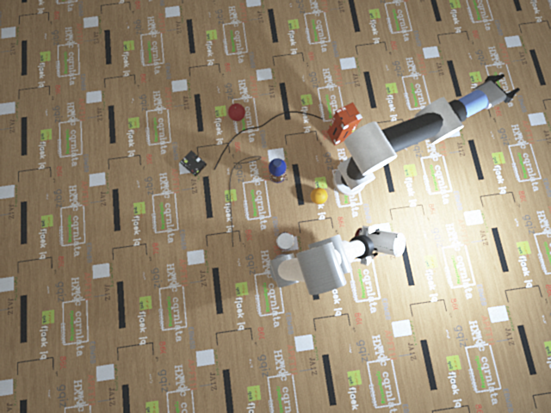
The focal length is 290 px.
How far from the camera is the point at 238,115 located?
121.1 centimetres

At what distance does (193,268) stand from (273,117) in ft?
2.349

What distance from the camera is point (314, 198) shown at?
1.153 meters

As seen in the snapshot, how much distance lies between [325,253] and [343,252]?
128 mm

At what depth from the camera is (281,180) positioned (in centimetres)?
119.5

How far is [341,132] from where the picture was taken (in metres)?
1.114

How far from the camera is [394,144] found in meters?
0.783

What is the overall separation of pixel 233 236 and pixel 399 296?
69.6 cm

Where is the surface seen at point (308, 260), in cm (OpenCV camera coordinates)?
(7.4, 12.1, 65.4)

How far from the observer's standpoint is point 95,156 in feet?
4.079

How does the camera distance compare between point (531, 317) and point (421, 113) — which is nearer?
point (421, 113)

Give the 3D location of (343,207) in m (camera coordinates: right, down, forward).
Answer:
(0.282, 0.005, 1.200)

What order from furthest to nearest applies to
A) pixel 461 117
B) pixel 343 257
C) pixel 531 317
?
pixel 531 317 > pixel 461 117 > pixel 343 257

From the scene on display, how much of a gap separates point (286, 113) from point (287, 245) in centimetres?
58.8

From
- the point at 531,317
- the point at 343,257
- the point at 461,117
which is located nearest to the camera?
the point at 343,257

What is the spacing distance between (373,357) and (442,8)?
5.153 ft

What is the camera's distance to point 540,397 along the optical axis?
3.539 feet

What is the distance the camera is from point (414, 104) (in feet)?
4.182

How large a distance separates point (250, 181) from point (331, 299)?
579mm

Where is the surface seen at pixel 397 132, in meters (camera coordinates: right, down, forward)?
(0.332, -0.203, 0.792)

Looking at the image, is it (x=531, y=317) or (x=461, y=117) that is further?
(x=531, y=317)

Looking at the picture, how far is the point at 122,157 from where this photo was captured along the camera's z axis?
1.242m
